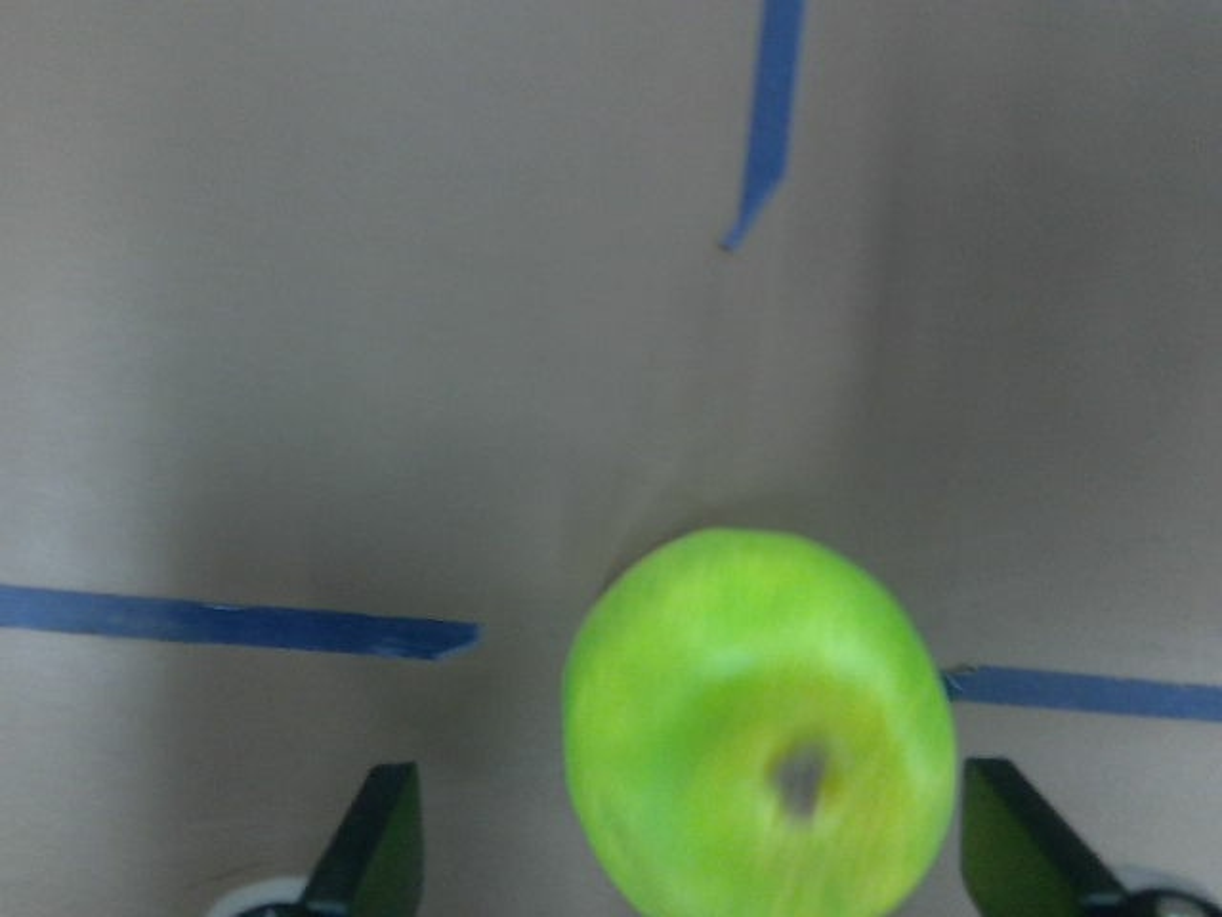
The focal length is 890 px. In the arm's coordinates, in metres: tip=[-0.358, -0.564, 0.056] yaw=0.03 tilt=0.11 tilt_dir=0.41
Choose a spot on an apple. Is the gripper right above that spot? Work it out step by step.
Apple: pixel (760, 763)
Where the gripper would land: (669, 740)
Offset right in the picture ~ 0.018 m
Offset up in the picture ~ -0.004 m
Picture right, in the arm's axes = (cos(yaw), sin(yaw)) = (cos(0.03), sin(0.03)) = (1.000, 0.030)
Picture up, in the arm's axes = (-sin(yaw), cos(yaw)) = (-0.030, 1.000)
Move = offset right * picture right + offset up * picture up = 0.018 * (1.000, 0.030) + (-0.004) * (-0.030, 1.000) = (0.018, -0.003) m
Goal = tip + move = (-0.358, -0.564) + (0.018, -0.003) = (-0.340, -0.567) m
Length of the move = sqrt(0.018**2 + (-0.003)**2) = 0.018 m
Lined up (within 0.02 m)? 0.018 < 0.02, so yes
